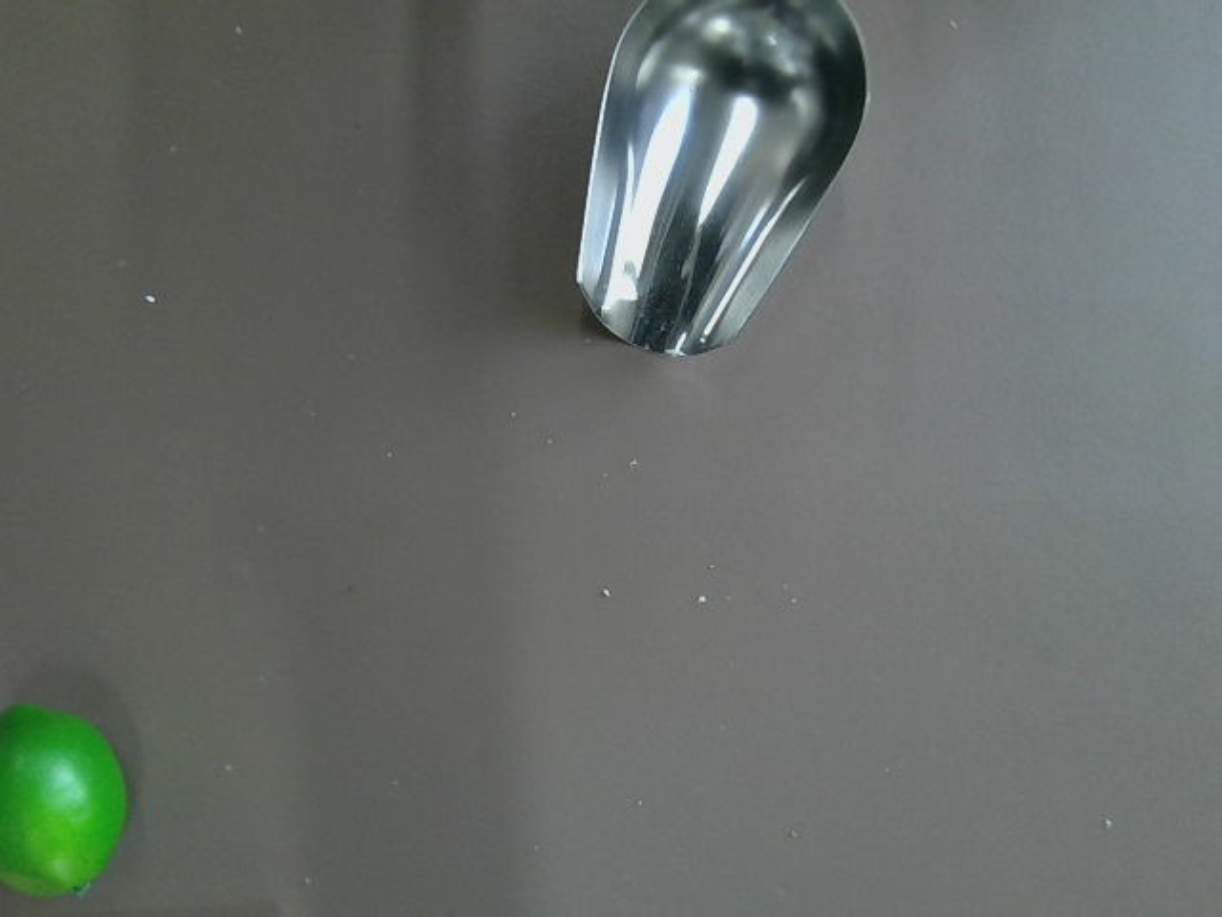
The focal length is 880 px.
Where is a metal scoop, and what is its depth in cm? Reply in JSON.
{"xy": [736, 96], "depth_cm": 34.3}
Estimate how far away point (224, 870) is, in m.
0.36
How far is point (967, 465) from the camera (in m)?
0.36
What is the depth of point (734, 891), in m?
0.36
